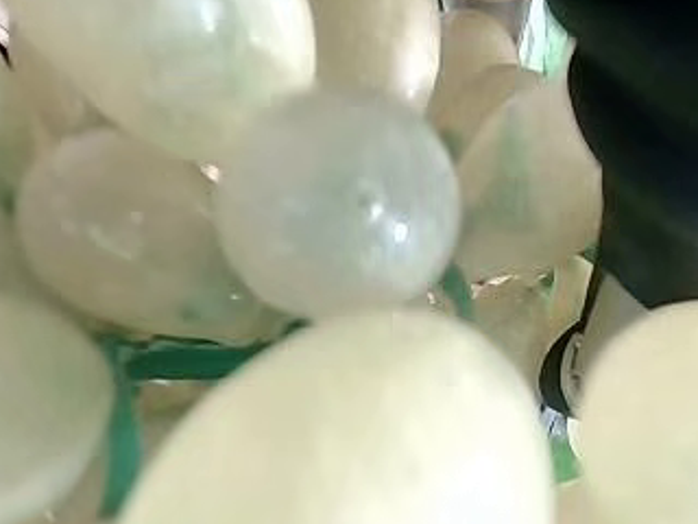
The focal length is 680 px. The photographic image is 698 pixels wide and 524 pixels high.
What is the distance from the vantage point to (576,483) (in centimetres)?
7.4

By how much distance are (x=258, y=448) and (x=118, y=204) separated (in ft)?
0.106

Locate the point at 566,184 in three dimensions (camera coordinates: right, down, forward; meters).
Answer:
(0.029, -0.010, 0.089)

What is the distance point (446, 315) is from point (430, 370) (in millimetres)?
18

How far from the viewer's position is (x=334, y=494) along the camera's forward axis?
0.195 feet

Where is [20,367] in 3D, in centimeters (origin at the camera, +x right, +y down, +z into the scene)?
(-3.1, 1.0, 6.9)

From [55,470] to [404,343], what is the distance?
36 millimetres

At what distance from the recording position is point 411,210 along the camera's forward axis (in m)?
0.074

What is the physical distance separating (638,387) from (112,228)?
0.059 meters

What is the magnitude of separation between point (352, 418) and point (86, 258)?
0.116ft

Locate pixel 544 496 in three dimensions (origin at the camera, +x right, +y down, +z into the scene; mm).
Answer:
(20, 25, 68)

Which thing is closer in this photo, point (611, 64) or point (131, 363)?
point (611, 64)

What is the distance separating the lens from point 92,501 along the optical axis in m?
0.073

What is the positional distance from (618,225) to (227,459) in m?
0.046

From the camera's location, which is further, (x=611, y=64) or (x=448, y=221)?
(x=448, y=221)

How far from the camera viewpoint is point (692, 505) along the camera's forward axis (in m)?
0.062

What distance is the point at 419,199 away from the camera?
75 mm

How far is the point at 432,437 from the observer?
63 millimetres

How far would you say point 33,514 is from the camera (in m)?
0.068

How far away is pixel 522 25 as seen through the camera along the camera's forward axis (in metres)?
0.134
